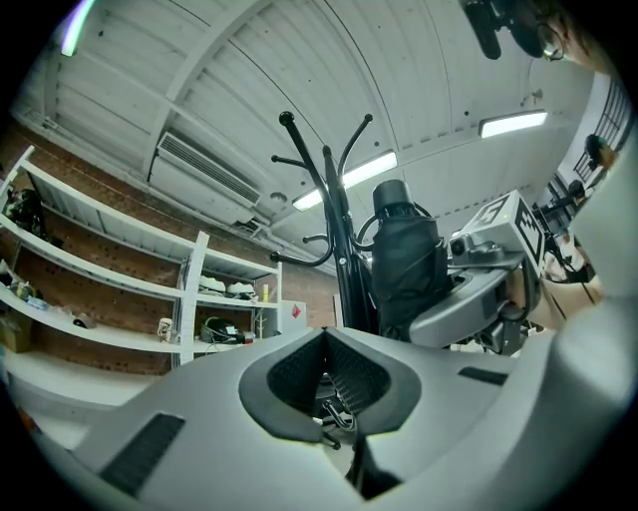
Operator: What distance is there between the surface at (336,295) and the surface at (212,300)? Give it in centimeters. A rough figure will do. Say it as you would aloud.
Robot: Three hundred thirty centimetres.
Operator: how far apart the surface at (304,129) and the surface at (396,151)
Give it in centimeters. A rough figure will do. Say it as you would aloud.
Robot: One hundred six centimetres.
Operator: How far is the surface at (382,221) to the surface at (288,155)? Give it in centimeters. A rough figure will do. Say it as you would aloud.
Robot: One hundred seventy-four centimetres.
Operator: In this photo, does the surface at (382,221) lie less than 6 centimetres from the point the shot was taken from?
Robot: No.
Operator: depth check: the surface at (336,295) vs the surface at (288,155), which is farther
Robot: The surface at (336,295).
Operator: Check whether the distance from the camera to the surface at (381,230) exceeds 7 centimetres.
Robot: Yes.
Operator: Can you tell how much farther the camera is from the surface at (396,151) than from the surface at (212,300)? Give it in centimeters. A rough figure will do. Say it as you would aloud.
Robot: Thirty-four centimetres.
